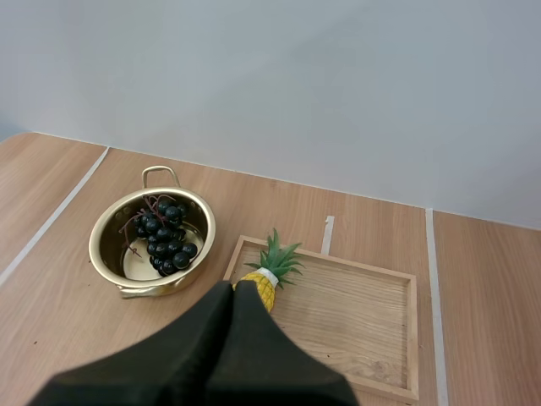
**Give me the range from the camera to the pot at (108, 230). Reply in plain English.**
About 46.1cm from the camera.

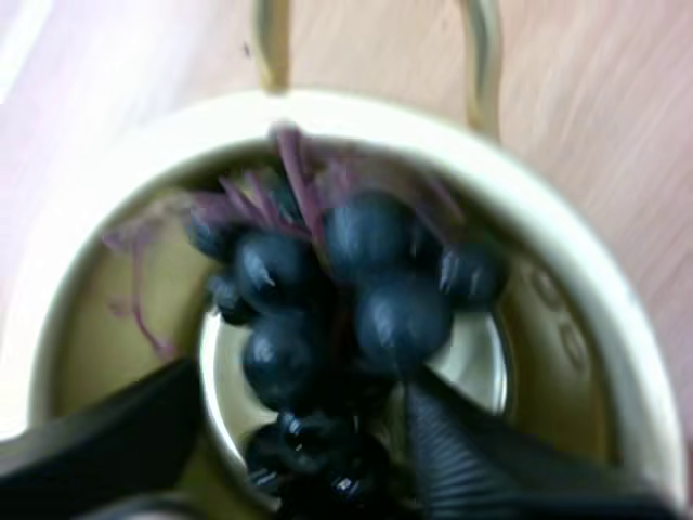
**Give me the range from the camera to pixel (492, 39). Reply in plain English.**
About 14.9cm from the camera.

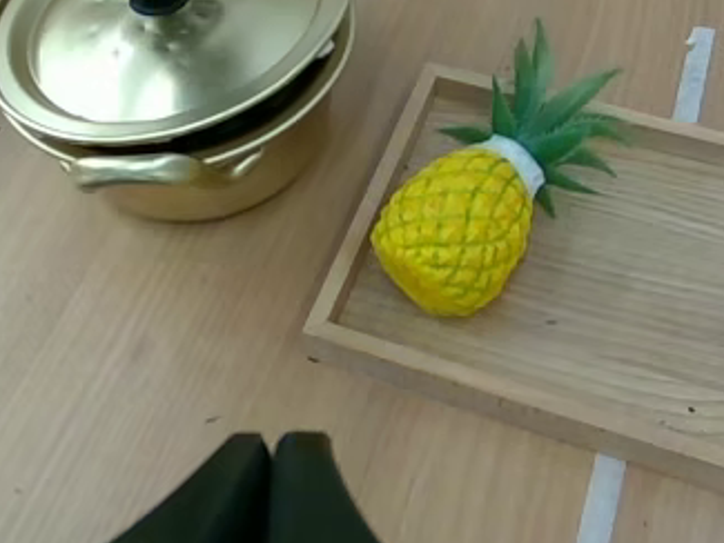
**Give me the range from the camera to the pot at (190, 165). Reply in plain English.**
About 33.1cm from the camera.

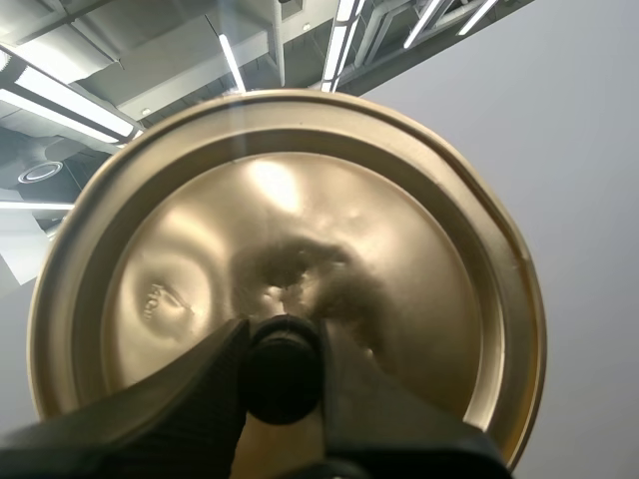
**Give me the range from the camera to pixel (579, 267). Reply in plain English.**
About 47.1cm from the camera.

